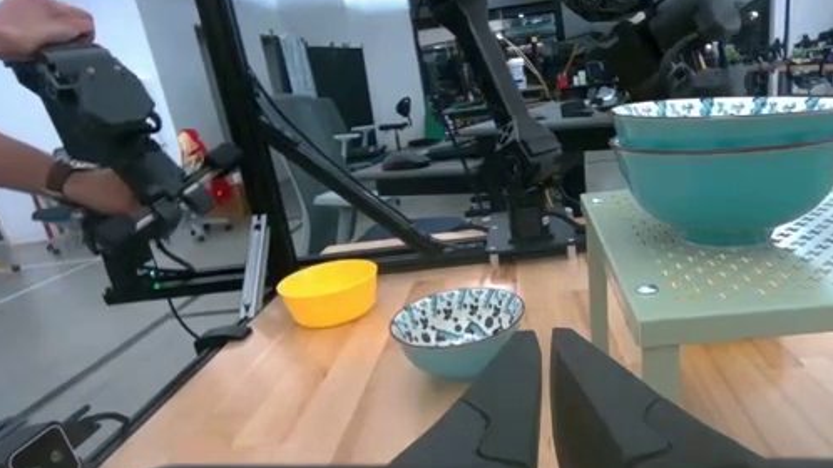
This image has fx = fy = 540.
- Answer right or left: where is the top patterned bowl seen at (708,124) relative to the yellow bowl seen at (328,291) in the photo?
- right
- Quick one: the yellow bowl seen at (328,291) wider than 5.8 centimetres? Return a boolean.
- true
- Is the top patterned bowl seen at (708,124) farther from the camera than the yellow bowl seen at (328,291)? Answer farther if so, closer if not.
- closer
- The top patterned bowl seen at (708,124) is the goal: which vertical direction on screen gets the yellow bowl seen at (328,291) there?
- up
